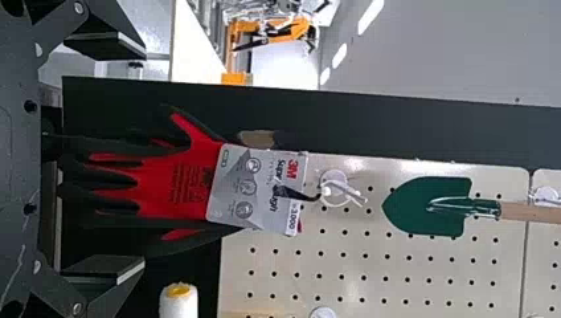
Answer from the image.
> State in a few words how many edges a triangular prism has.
Nine edges
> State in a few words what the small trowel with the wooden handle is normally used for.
Digging and moving soil
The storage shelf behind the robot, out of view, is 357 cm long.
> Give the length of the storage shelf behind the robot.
The storage shelf behind the robot is 357 cm long.
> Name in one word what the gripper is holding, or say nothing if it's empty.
Nothing
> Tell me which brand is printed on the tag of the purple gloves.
The gloves are red and black, not purple, and their tag says 3M.
> I'm trying to figure out if point (345, 69) or the gloves near (159, 184) is closer to the camera. Which?
the gloves near (159, 184)
> Check: point (168, 133) nearer than 0.21m to camera? Write 1 for yes and 0 for no.
0
